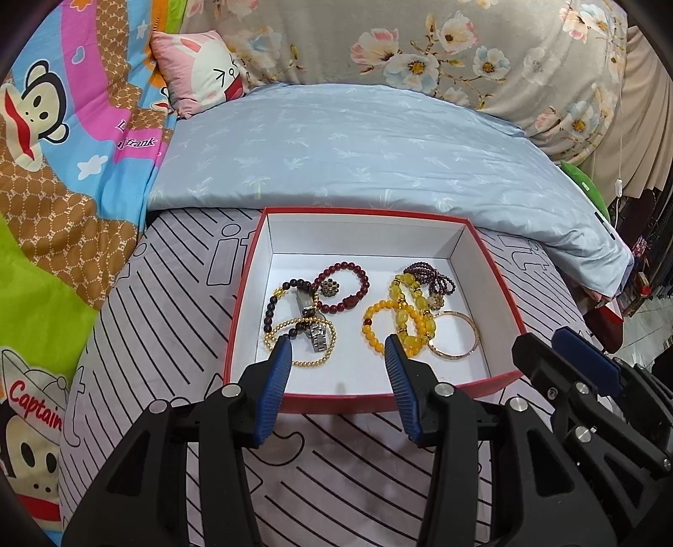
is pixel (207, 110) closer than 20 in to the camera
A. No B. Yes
A.

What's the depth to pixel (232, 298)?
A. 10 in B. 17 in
A.

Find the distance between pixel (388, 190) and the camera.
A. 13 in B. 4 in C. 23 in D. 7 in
A.

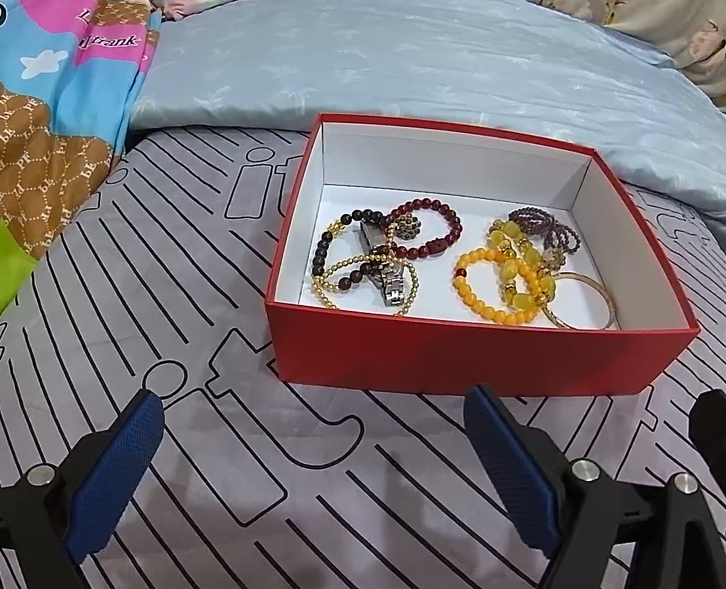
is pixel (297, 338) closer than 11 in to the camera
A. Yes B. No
A.

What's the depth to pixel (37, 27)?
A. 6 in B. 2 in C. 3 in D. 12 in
D.

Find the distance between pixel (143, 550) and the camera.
5 in

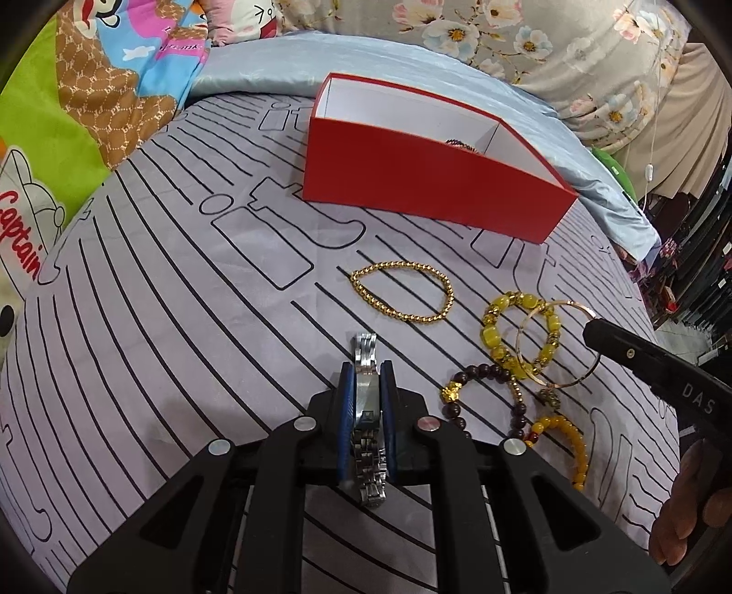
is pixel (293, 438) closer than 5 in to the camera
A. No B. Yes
B.

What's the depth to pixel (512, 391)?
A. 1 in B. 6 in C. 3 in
B.

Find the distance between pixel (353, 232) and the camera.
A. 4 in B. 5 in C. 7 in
C.

